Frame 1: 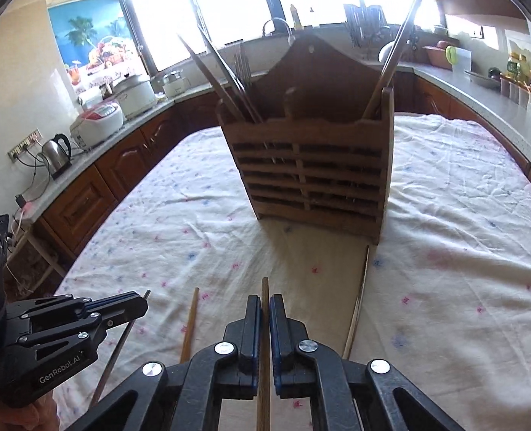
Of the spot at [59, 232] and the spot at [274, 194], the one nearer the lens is the spot at [274, 194].
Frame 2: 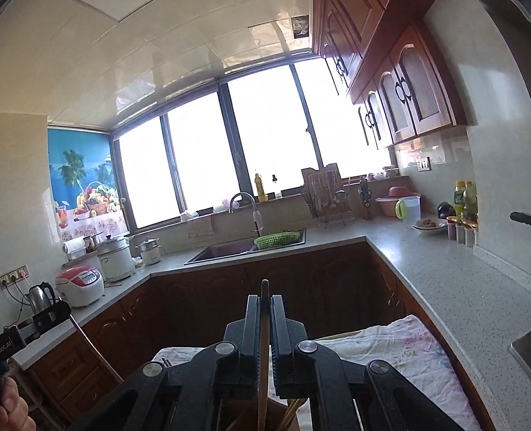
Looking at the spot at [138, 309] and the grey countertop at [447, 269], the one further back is the spot at [138, 309].
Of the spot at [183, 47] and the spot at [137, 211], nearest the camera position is the spot at [183, 47].
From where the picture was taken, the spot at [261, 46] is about 60.7 in away.
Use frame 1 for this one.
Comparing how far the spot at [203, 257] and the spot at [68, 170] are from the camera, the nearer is the spot at [203, 257].
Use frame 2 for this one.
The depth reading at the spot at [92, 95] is 52.4 in.
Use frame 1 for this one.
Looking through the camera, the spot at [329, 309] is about 6.6 in away.
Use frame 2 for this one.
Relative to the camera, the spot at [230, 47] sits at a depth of 57.5 in.
